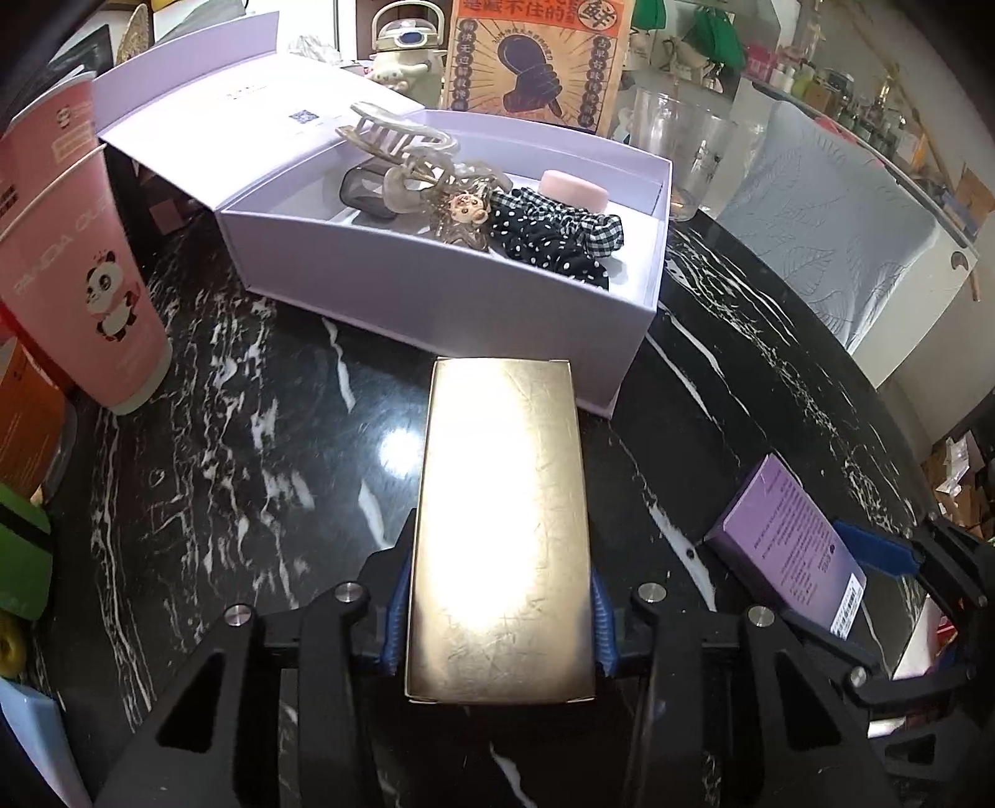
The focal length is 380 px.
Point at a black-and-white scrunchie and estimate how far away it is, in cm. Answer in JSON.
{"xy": [599, 234], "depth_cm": 19.0}
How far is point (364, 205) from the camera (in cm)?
20.4
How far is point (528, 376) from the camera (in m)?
0.116
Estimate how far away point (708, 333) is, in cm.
19.7
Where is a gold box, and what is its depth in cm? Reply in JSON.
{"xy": [499, 610], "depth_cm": 8.1}
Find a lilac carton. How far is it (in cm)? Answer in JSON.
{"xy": [775, 539], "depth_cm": 11.5}
